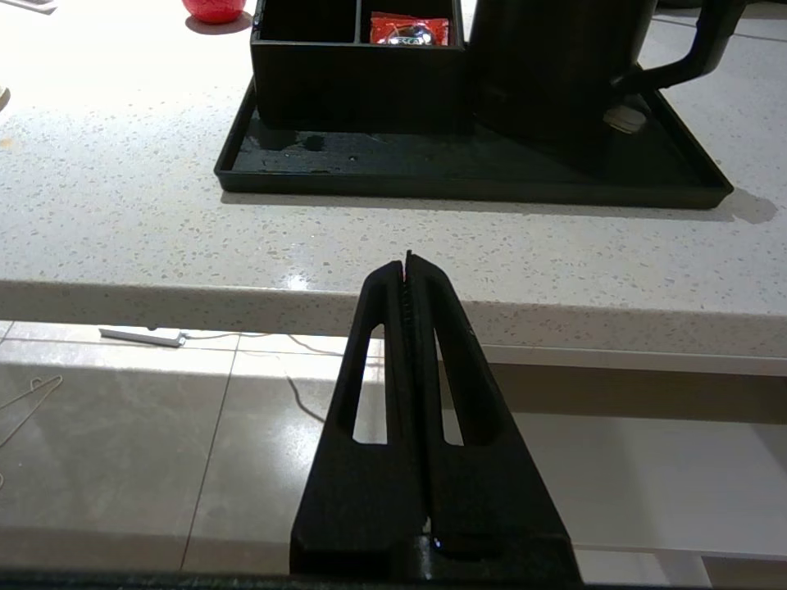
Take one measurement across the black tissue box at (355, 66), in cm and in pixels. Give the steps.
Real span ≈ 15.9 cm
Endpoints: (253, 66), (465, 66)
Span in the image = 465 − 253 = 212 px
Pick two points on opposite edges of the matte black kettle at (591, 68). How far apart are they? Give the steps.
Real span ≈ 16.2 cm
Endpoints: (471, 68), (712, 68)
Span in the image = 712 − 471 = 241 px
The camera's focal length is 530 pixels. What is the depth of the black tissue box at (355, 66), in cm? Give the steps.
Distance = focal length × real span ÷ span in the image = 530 × 15.9 ÷ 212 = 39.8 cm
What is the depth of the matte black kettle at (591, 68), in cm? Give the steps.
Distance = focal length × real span ÷ span in the image = 530 × 16.2 ÷ 241 = 35.6 cm
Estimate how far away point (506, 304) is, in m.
0.30
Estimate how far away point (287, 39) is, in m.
0.44
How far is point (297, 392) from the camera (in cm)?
124.7
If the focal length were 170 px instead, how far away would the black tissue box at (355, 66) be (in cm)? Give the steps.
Distance = focal length × real span ÷ span in the image = 170 × 15.9 ÷ 212 = 12.8 cm
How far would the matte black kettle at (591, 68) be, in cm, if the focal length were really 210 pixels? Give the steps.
Distance = focal length × real span ÷ span in the image = 210 × 16.2 ÷ 241 = 14.1 cm
